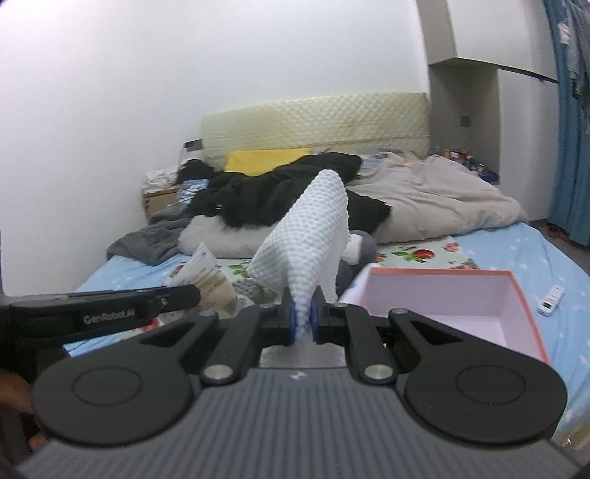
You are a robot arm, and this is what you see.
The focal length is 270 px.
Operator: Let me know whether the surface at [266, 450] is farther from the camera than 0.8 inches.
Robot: yes
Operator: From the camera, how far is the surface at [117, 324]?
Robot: I'd say 11 centimetres.
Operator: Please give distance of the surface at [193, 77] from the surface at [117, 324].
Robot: Close to 239 centimetres.
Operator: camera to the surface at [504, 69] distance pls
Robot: That's 126 centimetres.
